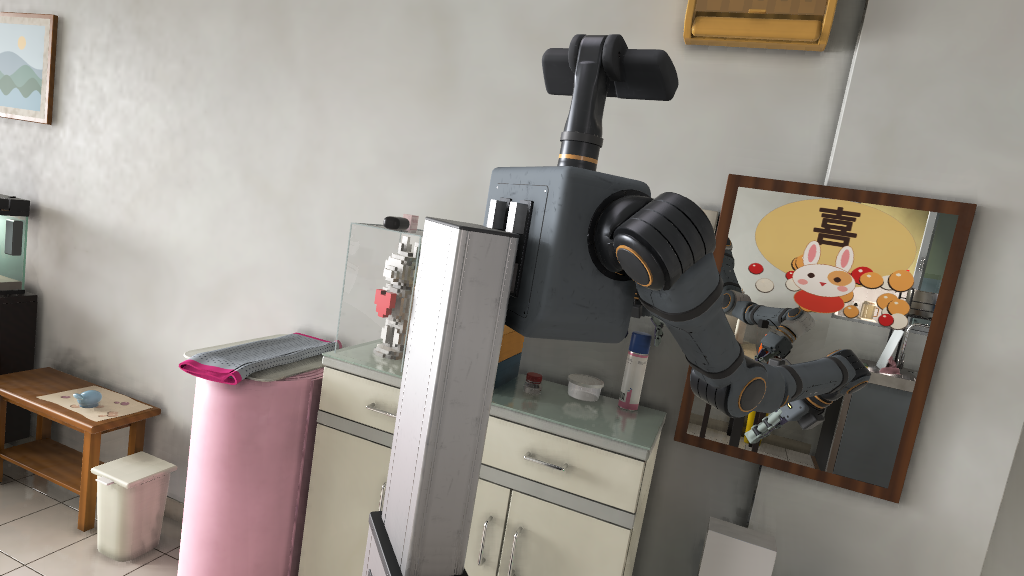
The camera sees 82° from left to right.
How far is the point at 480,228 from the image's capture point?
30.42 inches

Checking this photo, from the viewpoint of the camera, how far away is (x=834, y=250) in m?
1.437

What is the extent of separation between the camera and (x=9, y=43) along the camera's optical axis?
2.598 metres

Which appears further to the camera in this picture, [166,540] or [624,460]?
[166,540]

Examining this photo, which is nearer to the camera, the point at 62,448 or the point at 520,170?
the point at 520,170

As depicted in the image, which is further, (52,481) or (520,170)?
(52,481)

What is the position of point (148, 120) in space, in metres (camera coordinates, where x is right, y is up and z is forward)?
(-1.457, 0.671, 2.350)

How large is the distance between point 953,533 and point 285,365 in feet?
5.952

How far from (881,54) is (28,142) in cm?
328.7

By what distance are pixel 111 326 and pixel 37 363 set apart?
1.792ft

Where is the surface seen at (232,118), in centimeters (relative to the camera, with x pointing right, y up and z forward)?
(-104.5, 63.4, 219.2)

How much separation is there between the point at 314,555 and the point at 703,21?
1.855 m

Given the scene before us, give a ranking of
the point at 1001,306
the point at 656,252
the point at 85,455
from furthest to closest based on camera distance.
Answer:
the point at 85,455, the point at 1001,306, the point at 656,252

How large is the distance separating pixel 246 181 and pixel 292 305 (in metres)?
0.500

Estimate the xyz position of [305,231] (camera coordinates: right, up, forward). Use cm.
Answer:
(-74.1, 20.3, 210.2)

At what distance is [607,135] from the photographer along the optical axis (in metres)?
1.691

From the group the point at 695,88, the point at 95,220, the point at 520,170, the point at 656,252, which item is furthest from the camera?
the point at 95,220

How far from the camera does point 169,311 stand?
2373mm

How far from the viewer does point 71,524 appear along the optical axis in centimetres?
229.1

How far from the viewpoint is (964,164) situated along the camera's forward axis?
4.429 feet

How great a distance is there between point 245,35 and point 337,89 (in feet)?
1.526

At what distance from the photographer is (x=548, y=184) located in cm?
79.3

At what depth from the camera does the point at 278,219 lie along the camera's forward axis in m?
2.143
